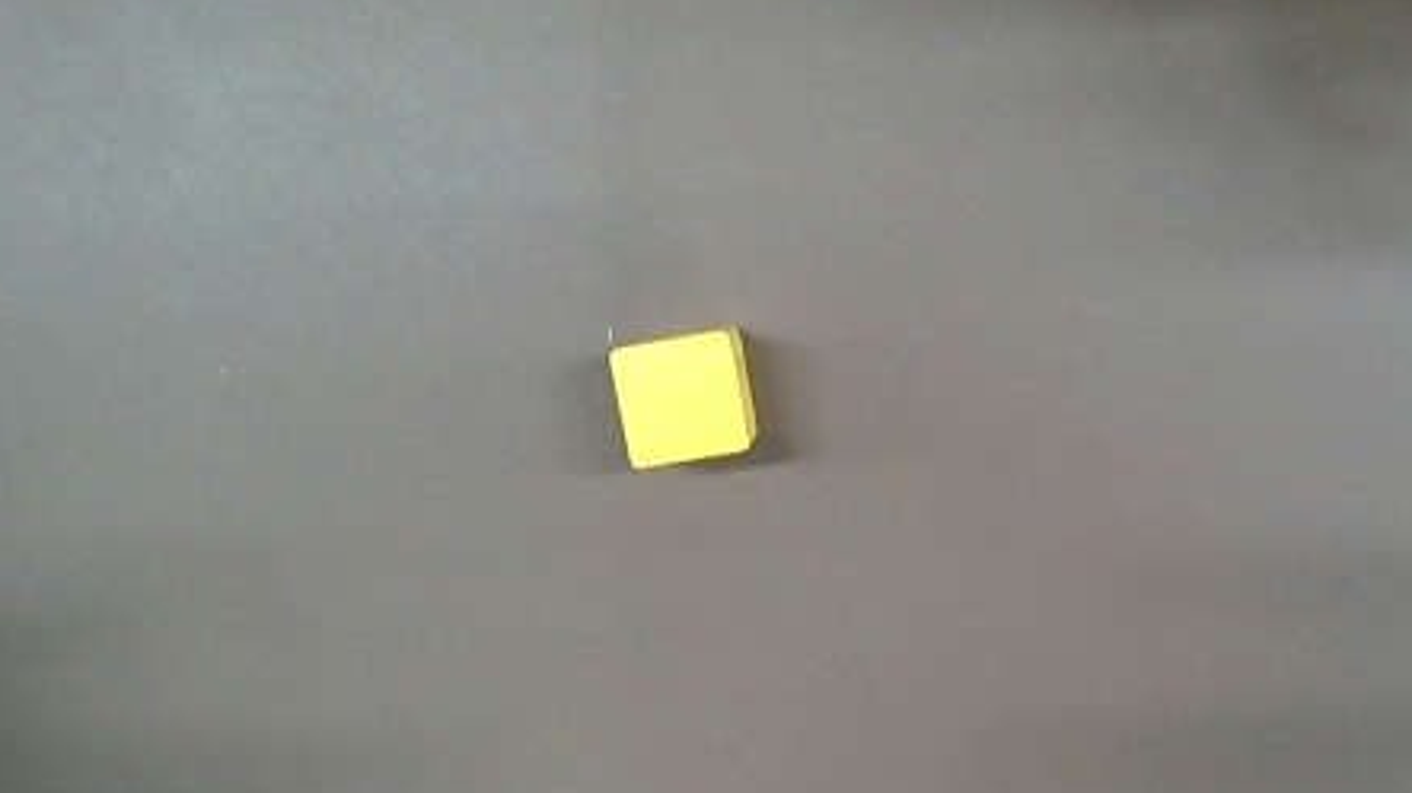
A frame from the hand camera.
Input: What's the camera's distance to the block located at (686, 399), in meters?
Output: 0.489 meters
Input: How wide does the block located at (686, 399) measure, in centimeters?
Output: 5.4 centimeters
